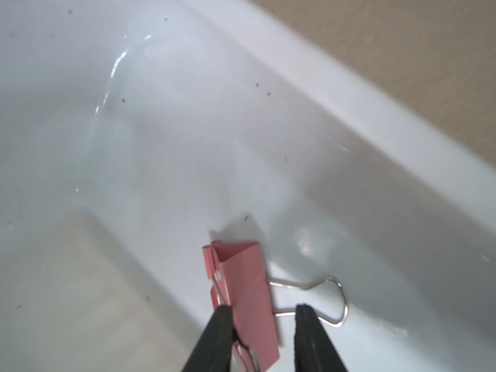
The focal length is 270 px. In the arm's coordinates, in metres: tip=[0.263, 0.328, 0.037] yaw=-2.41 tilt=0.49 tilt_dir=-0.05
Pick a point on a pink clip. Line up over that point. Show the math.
Pink clip: at (233, 260)
Going straight down, the gripper lands at: (287, 284)
Offset right in the picture ≈ -0.020 m
Offset up in the picture ≈ 0.012 m
Picture right, in the arm's axes = (cos(yaw), sin(yaw)) = (cos(-2.41), sin(-2.41)) = (-0.744, -0.668)
Picture up, in the arm's axes = (-sin(yaw), cos(yaw)) = (0.668, -0.744)
Move = offset right × picture right + offset up × picture up = -0.020 × (-0.744, -0.668) + 0.012 × (0.668, -0.744) = (0.023, 0.004) m
New position = tip + move = (0.263, 0.328) + (0.023, 0.004) = (0.286, 0.332) m
Length of the move = √(0.023² + 0.004²) = 0.023 m
Lined up to begin with (within 0.02 m)? 0.023 ≥ 0.02, so no
